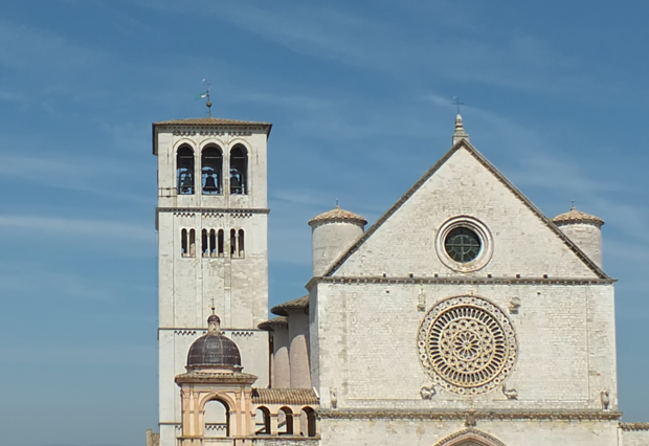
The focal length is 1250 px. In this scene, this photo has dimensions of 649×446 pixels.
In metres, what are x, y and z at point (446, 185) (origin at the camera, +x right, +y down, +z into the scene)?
(4.56, -1.40, 47.99)

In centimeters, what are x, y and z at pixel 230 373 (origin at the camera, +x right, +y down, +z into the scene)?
(-342, 549, 4541)

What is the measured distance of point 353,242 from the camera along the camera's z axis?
160 ft

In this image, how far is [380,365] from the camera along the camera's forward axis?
154ft

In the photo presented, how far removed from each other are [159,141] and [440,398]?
23.9m

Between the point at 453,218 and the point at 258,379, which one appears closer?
the point at 453,218

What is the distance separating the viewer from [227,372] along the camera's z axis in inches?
1796

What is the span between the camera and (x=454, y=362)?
155ft

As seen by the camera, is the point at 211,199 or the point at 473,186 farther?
the point at 211,199

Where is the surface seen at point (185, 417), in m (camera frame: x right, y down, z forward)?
(-5.05, 7.08, 45.21)

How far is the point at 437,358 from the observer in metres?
47.1

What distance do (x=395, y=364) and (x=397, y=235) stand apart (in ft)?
16.0

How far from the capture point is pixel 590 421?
155 ft

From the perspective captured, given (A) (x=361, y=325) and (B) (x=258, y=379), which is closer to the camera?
(A) (x=361, y=325)

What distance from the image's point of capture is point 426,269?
4757cm

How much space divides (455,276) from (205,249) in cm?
1904

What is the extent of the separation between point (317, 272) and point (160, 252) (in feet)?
51.5

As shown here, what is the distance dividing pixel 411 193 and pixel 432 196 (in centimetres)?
84

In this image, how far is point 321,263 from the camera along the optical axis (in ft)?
161

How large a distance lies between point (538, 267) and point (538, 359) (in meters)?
3.45

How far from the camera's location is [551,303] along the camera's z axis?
157 feet
